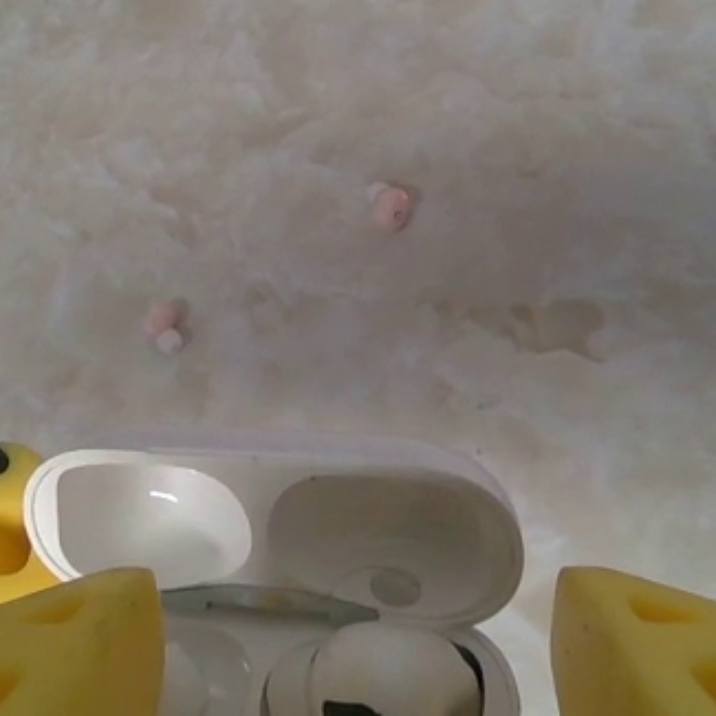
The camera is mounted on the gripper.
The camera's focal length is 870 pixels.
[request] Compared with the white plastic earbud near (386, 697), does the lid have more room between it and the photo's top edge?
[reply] No
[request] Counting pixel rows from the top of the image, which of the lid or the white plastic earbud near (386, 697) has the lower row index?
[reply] The lid
